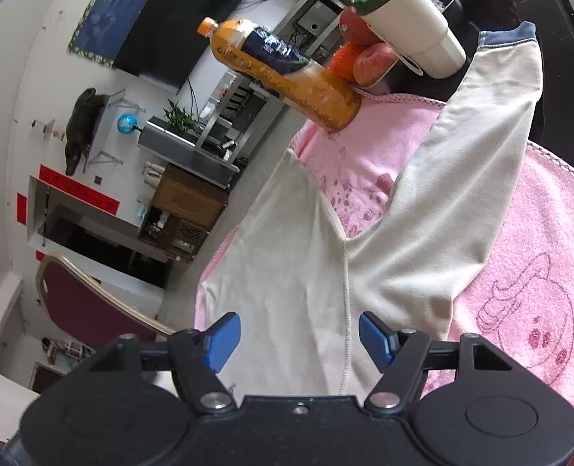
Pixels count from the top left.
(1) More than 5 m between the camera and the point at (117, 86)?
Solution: no
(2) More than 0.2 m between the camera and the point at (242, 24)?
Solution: yes
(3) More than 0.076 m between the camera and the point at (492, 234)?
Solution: yes
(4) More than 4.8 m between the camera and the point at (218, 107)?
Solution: no
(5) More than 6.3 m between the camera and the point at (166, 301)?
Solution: no
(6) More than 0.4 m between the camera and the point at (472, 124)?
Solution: no
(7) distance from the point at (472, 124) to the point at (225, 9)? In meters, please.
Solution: approx. 2.34 m
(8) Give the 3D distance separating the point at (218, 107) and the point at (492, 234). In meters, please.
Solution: approx. 2.28 m
